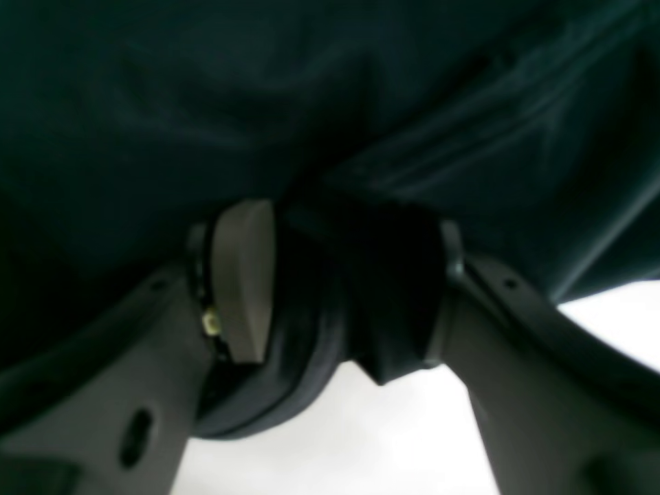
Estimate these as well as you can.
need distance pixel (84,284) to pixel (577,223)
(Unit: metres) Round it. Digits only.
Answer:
0.16
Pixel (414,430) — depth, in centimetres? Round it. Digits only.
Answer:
14
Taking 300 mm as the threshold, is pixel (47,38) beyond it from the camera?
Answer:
Nope.
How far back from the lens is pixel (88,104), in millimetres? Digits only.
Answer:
122
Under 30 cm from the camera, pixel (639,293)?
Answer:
Yep.
